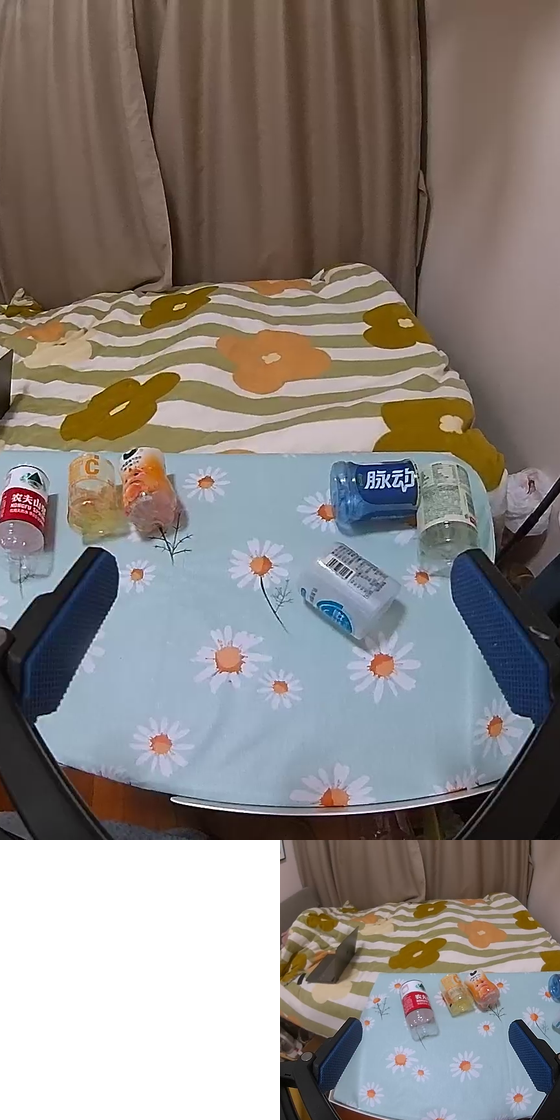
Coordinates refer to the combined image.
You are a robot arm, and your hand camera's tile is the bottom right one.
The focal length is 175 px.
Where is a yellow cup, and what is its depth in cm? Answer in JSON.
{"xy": [456, 996], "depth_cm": 37.7}
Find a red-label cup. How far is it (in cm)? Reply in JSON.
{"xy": [419, 1013], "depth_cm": 34.7}
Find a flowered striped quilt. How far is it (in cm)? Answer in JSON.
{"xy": [432, 932], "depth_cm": 99.6}
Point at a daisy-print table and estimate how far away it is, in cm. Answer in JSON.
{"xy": [466, 1068], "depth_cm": 30.4}
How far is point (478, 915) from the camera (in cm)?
116.7
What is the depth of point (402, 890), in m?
1.428
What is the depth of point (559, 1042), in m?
0.308
